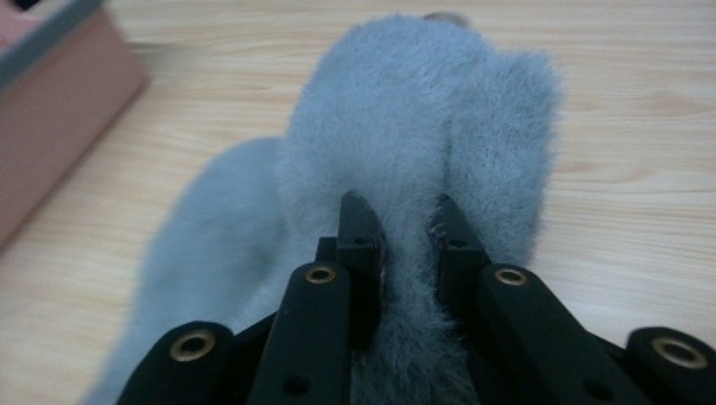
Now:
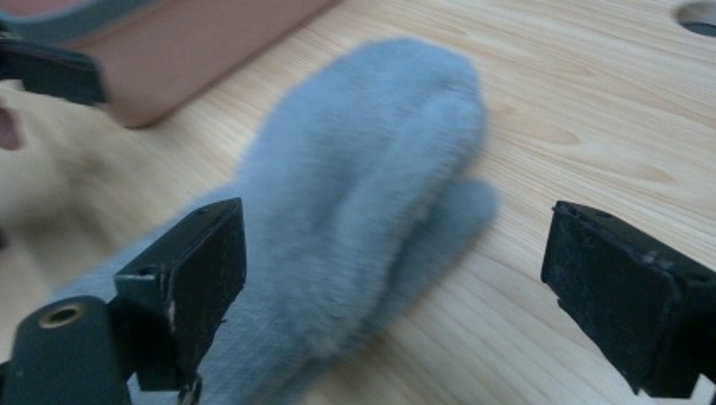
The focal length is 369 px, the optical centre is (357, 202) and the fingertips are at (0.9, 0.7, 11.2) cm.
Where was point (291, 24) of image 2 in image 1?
[98, 130]
